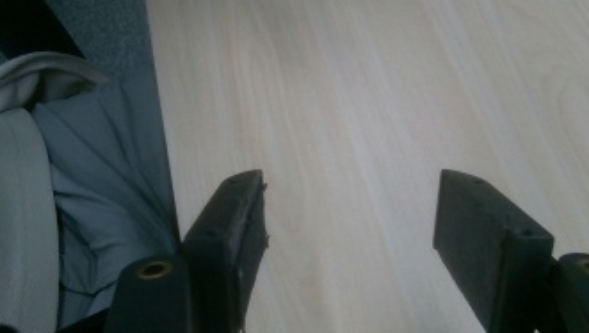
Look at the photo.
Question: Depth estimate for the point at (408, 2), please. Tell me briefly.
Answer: Maybe 27.4 cm.

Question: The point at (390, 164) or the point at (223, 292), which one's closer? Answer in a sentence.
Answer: That would be the point at (223, 292).

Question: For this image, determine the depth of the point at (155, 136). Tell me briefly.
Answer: Around 31.5 cm.

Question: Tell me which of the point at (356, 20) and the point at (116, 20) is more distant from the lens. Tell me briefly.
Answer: Farther: the point at (116, 20)

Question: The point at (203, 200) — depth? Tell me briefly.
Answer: About 22.8 cm.

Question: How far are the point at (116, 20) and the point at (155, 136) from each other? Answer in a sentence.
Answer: I'd say 95.5 cm.

